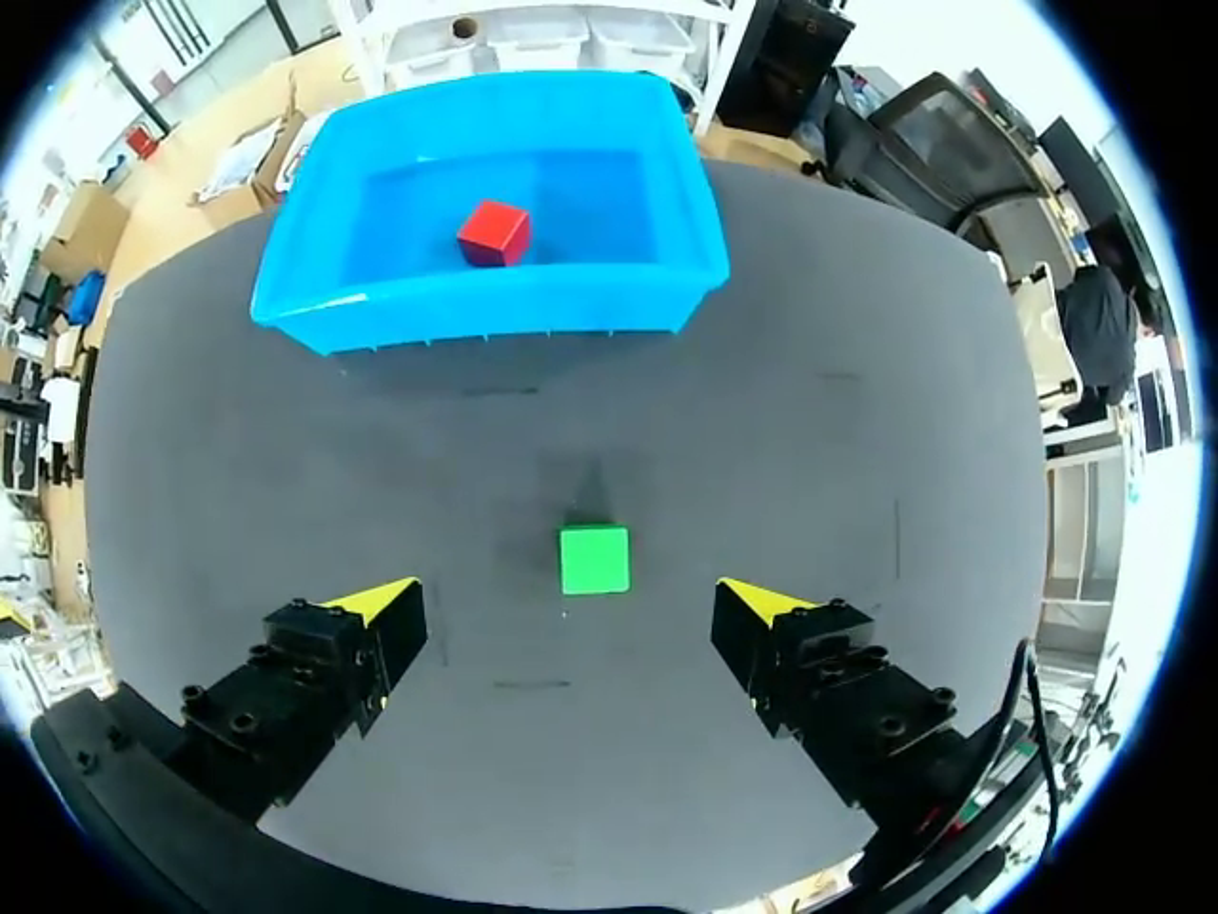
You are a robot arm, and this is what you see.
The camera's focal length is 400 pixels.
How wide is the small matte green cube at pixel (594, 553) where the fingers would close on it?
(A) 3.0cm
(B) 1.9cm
A
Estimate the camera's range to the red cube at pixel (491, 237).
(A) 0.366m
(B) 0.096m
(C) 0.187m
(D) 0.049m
C
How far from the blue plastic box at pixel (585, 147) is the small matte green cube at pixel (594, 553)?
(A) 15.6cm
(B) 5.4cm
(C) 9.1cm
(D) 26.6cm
D
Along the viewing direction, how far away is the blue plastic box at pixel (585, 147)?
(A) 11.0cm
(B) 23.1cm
B
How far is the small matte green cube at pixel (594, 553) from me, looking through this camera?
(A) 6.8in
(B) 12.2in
A
